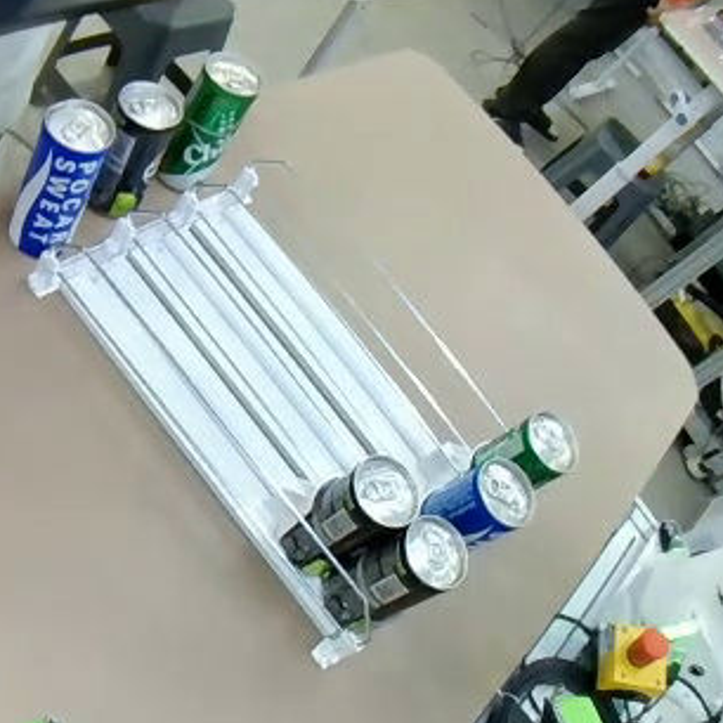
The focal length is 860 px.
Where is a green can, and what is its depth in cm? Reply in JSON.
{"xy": [542, 445], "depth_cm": 61.4}
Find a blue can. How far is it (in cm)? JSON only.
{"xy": [490, 499], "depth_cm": 57.4}
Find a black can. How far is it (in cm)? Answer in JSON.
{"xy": [369, 504], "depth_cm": 54.9}
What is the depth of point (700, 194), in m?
2.961
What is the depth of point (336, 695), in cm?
63.2
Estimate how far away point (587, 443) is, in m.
0.862
